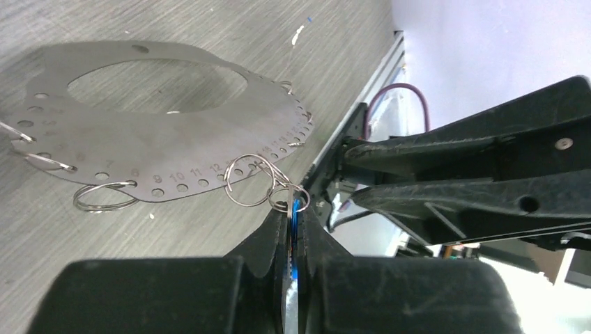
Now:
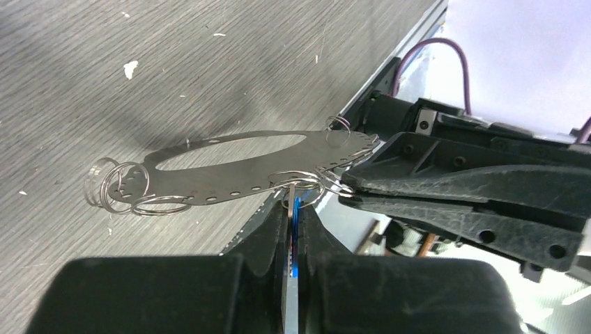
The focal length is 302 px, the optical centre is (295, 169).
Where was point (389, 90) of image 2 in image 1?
[360, 134]
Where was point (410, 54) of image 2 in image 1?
[376, 99]
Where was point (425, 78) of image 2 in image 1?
[397, 117]
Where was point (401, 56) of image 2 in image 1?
[367, 101]
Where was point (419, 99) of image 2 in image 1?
[388, 139]
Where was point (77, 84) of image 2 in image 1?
[26, 181]
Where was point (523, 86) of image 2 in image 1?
hidden
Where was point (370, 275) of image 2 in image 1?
on the gripper
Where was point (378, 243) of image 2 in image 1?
hidden
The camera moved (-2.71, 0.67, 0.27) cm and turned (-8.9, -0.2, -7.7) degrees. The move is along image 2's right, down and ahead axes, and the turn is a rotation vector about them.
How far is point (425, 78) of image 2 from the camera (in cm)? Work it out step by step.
In image 1: (397, 117)
Lens distortion: small
Without the rotation = (397, 117) rotated by (8.9, 0.2, 7.7) degrees = (411, 82)
Parallax in x = 411 - 425 = -14 px
Pixels from centre = 411 - 295 = 116 px
Depth = (focal length * move right - pixels from centre * move ahead) / parallax = (302 * (-2.71) - 116 * 0.27) / (-14) = (-818.42 - 31.32) / (-14) = -849.74 / (-14) = 60.7 cm
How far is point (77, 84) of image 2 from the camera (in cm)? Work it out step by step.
In image 1: (26, 181)
Lens distortion: small
Without the rotation = (26, 181) rotated by (8.9, 0.2, 7.7) degrees = (28, 97)
Parallax in x = 28 - 77 = -49 px
Pixels from centre = 28 - 295 = -267 px
Depth = (focal length * move right - pixels from centre * move ahead) / parallax = (302 * (-2.71) - (-267) * 0.27) / (-49) = (-818.42 - (-72.09)) / (-49) = -746.33 / (-49) = 15.2 cm
